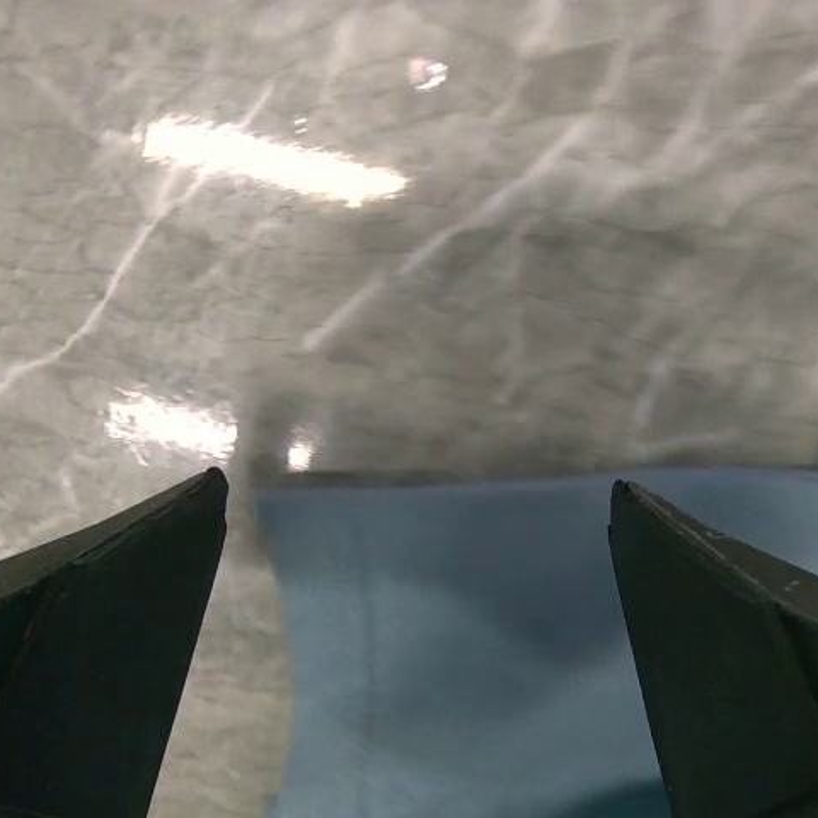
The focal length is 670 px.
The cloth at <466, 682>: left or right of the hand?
Right.
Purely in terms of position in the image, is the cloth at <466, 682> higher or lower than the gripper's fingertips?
Lower.
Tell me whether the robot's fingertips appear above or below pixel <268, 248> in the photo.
Below.
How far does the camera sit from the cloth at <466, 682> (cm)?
18.3 cm.
